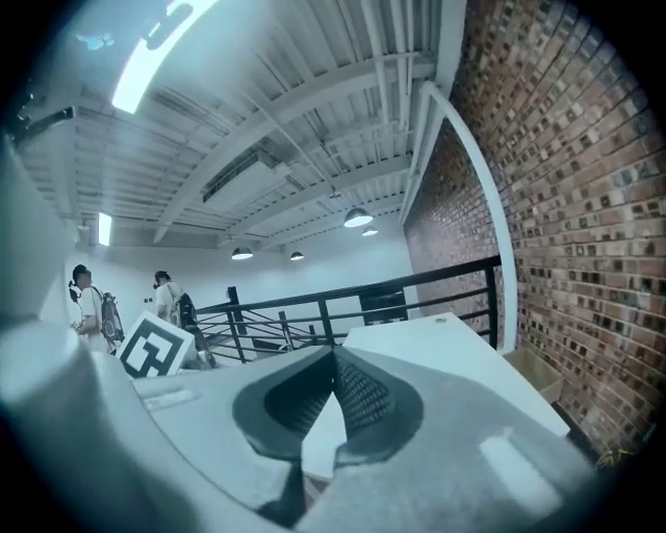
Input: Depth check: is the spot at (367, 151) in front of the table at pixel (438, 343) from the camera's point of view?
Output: Nope.
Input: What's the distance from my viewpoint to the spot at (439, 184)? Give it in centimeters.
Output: 178.3
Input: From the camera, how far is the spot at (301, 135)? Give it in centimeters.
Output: 175.6
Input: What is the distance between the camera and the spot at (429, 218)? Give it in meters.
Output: 2.630
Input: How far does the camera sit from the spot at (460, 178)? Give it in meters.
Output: 1.248
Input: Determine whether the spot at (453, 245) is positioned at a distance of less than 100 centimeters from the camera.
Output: Nope.
